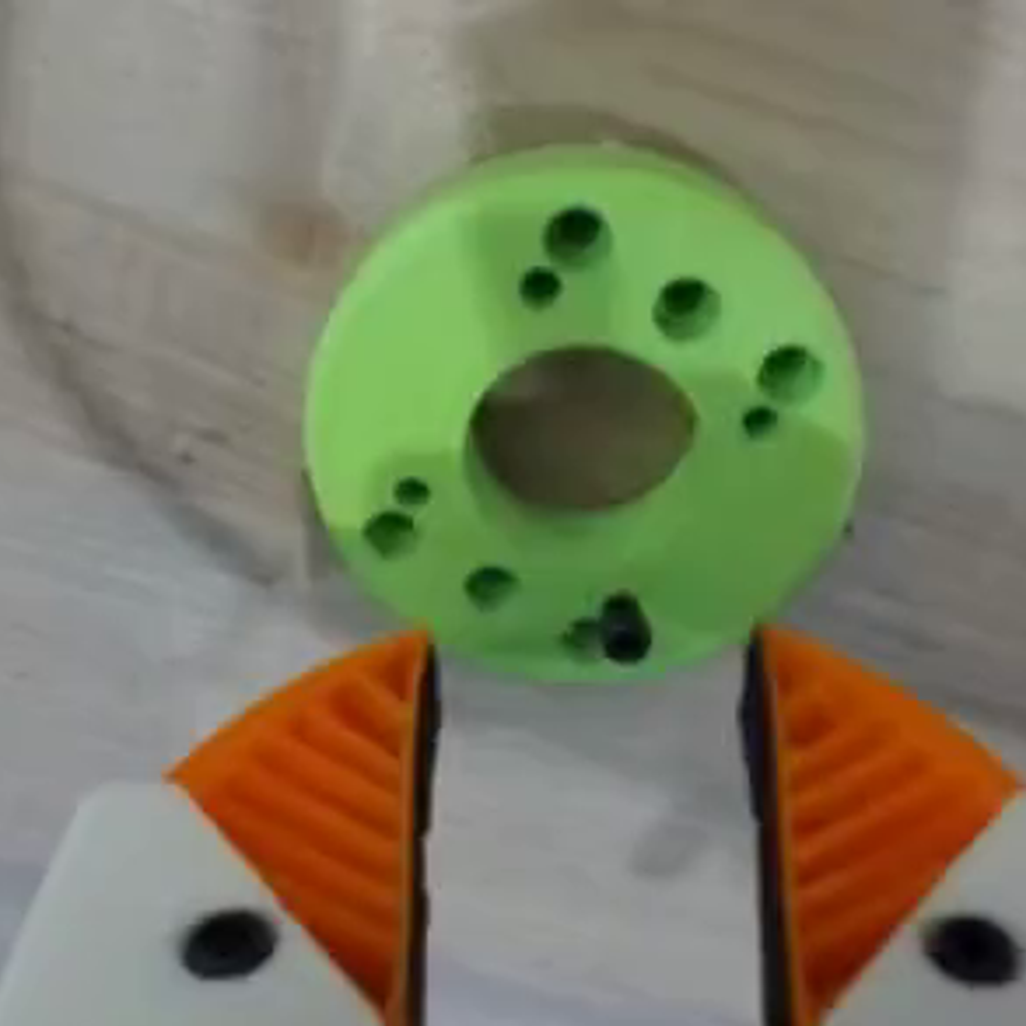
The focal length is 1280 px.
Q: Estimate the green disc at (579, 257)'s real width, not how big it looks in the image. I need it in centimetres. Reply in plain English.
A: The width across the green disc at (579, 257) works out to 8.7 centimetres.
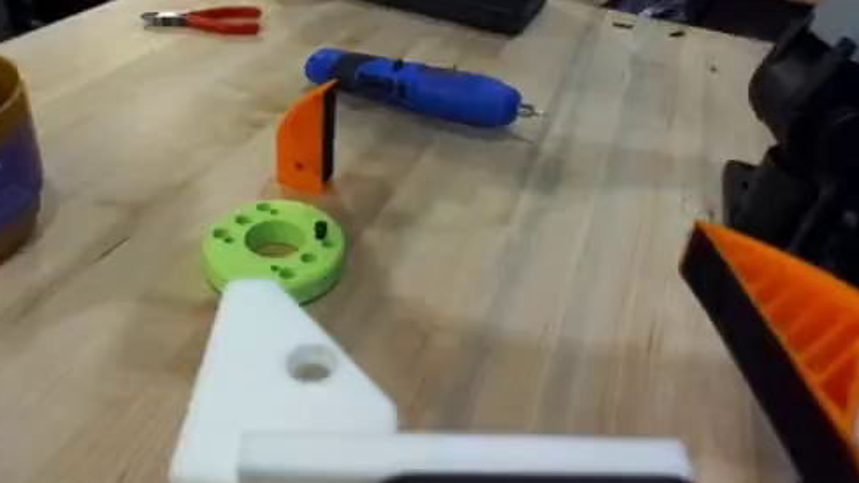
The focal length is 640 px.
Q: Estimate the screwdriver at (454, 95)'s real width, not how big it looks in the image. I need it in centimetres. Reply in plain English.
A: The width across the screwdriver at (454, 95) works out to 4.5 centimetres.
